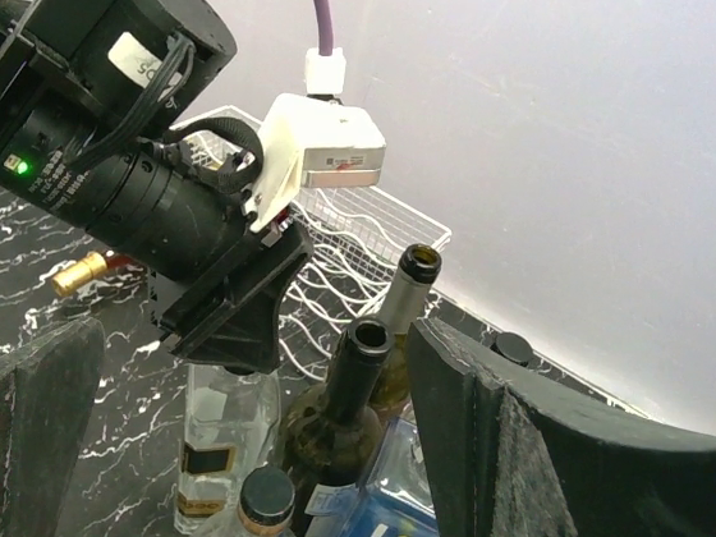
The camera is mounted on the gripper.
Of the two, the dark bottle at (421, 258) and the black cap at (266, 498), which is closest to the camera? The black cap.
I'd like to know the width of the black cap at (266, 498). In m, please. 0.027 meters.
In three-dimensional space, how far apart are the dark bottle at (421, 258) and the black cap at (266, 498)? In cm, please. 20.2 centimeters.
